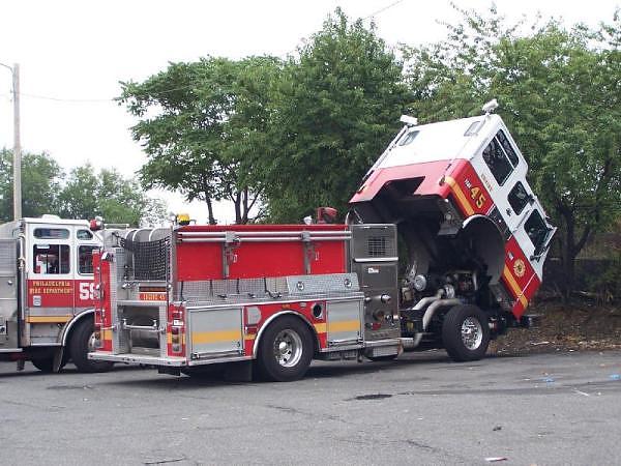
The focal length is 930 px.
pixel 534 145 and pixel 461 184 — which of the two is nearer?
pixel 461 184

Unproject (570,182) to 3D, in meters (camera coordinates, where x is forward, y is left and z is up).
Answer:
(18.55, -5.18, 1.00)

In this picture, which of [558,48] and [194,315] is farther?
[558,48]

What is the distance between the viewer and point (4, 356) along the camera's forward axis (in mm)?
16250

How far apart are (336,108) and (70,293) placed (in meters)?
7.29

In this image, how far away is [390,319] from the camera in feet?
50.4

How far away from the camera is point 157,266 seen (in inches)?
527

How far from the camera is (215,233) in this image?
13.3 meters

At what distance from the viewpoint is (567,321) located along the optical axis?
21.0 meters

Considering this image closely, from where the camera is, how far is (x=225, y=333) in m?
13.1

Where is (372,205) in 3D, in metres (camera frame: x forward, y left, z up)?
(16.38, -1.08, 0.48)

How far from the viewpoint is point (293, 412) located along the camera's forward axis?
10.4 meters

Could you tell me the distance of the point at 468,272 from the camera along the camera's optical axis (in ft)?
55.0

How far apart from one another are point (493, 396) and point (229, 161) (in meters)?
18.2

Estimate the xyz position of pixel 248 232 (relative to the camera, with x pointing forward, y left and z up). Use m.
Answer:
(13.63, 0.90, 0.01)

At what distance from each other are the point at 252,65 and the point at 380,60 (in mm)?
12692

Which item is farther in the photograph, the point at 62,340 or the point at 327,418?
the point at 62,340

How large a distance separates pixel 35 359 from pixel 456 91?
10.00 meters

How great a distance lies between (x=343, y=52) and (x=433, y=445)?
14.6m

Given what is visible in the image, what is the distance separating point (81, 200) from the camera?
78000mm

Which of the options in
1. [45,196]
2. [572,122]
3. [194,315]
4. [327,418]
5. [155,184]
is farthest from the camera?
[45,196]

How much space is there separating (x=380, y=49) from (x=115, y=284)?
10.6m

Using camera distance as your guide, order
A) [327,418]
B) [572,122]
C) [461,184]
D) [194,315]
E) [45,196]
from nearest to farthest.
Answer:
[327,418], [194,315], [461,184], [572,122], [45,196]
